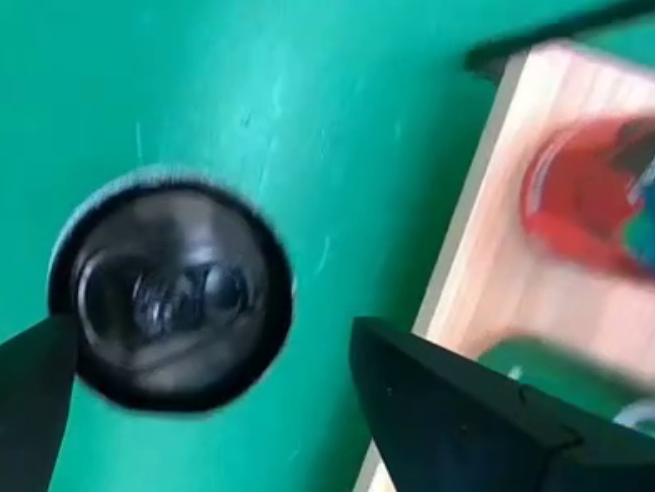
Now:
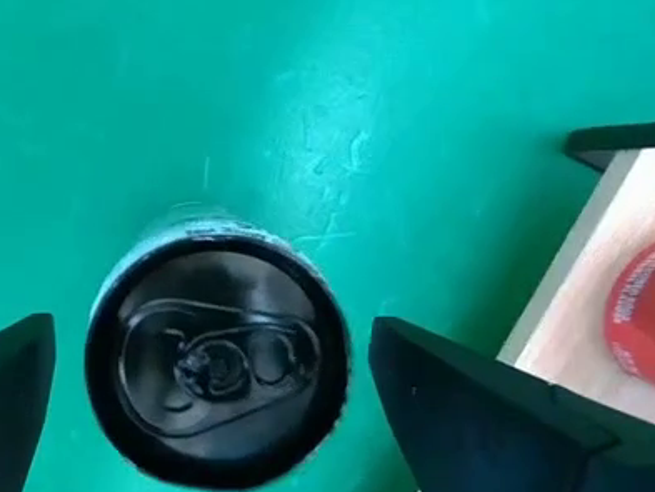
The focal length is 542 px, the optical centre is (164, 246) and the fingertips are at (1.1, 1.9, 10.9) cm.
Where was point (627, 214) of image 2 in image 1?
[524, 116]
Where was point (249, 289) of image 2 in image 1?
[195, 229]
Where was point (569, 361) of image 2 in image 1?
[496, 256]
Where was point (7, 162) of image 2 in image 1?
out of view
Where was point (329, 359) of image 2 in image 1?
[274, 286]
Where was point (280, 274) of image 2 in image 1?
[223, 211]
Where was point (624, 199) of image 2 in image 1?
[519, 102]
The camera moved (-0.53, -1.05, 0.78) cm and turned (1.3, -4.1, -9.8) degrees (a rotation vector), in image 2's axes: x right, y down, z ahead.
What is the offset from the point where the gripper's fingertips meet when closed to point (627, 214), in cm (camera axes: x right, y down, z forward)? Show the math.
Match in image 1: (524, 116)
Lens distortion: small
Corrected for the turn = (524, 116) rotated by (-1.3, 4.1, 9.8) degrees = (598, 192)
Shift in x = 598 − 627 = -29 px
Pixels from centre = 598 − 164 = 434 px
Depth = (focal length × move right − pixels from centre × move ahead) ÷ shift = (542 × (-0.53) − 434 × 0.78) ÷ (-29) = (-287.26 − 338.52) ÷ (-29) = -625.78 ÷ (-29) = 21.6 cm
Right of the camera ≈ 18.7 cm
Down from the camera ≈ -1.3 cm
Offset = (right, down, depth) − fingertips = (18.7, -1.3, 21.6) − (1.1, 1.9, 10.9) = (17.6, -3.2, 10.7) cm
Between the fingers? no
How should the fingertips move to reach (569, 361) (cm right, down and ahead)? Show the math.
Match in image 1: (496, 256)
Lens distortion: small
Corrected for the turn = (496, 256) rotated by (-1.3, 4.1, 9.8) degrees = (544, 332)
Shift in y = 332 − 361 = -29 px
Pixels from centre = 332 − 246 = 86 px
Depth = (focal length × move down − pixels from centre × move ahead) ÷ shift = (542 × (-1.05) − 86 × 0.78) ÷ (-29) = (-569.1 − 67.08) ÷ (-29) = -636.18 ÷ (-29) = 21.9 cm
Right of the camera ≈ 16.6 cm
Down from the camera ≈ 4.7 cm
Offset = (right, down, depth) − fingertips = (16.6, 4.7, 21.9) − (1.1, 1.9, 10.9) = (15.5, 2.8, 11.0) cm
Between the fingers? no
